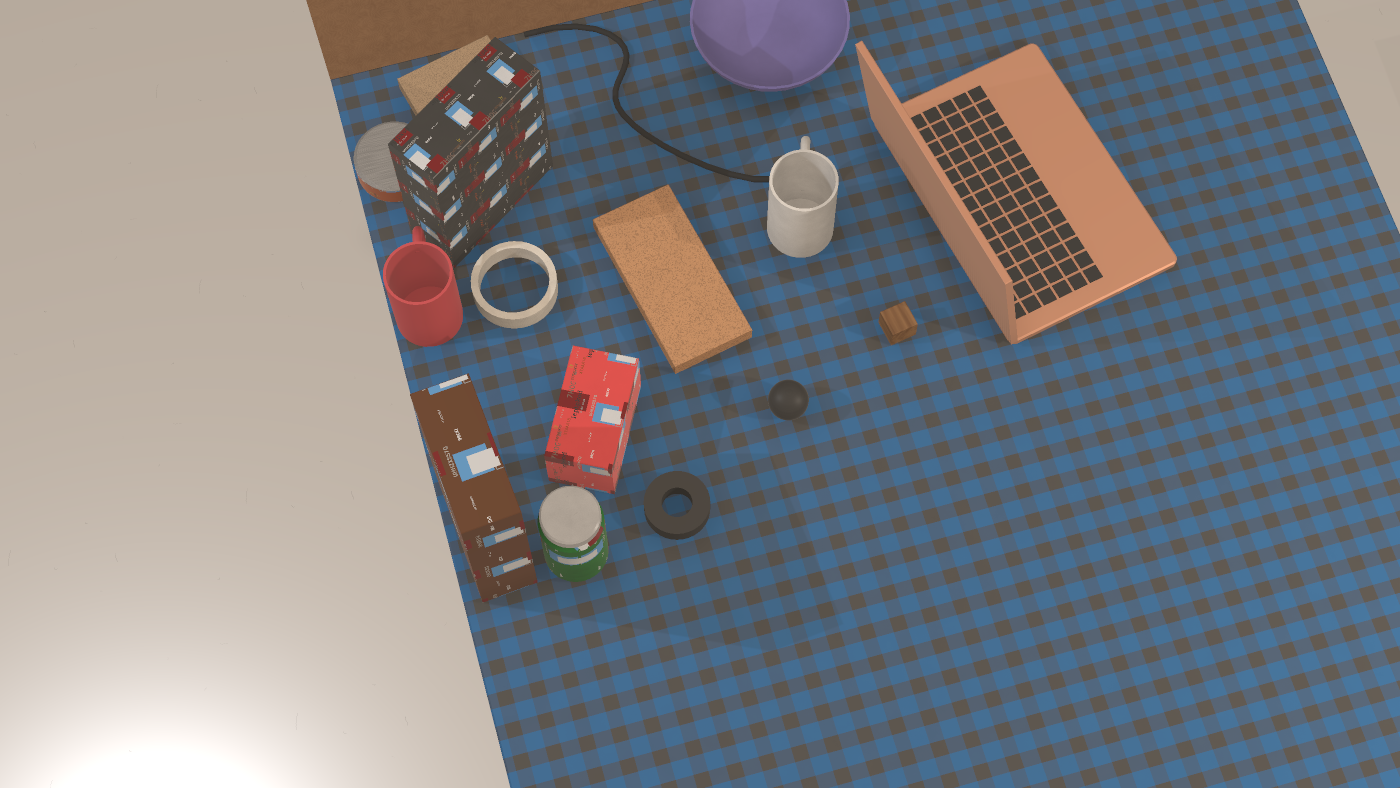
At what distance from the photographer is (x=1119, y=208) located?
8.280ft

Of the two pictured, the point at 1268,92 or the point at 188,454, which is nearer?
the point at 1268,92

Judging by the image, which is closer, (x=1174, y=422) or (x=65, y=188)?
(x=1174, y=422)

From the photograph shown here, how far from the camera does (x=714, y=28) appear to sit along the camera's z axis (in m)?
2.608

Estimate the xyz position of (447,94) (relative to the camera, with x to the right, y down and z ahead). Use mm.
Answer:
(-255, -303, 2354)

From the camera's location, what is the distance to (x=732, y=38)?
2.613 meters

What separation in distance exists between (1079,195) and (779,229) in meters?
0.335

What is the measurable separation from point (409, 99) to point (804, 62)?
440mm

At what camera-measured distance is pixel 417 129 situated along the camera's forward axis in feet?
7.675

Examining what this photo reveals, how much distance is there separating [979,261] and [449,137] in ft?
1.807

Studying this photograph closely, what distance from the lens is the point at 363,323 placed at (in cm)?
347.5

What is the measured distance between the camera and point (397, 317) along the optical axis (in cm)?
244.0

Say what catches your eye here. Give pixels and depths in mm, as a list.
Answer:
- laptop (1020,189): 2533 mm
- box (593,419): 2366 mm

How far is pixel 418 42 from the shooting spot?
303.9cm

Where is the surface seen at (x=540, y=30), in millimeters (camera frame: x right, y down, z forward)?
(-179, -408, 2616)

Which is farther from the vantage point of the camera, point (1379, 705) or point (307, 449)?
point (307, 449)

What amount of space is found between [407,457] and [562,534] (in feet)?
3.809

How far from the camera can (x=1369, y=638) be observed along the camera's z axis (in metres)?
2.355
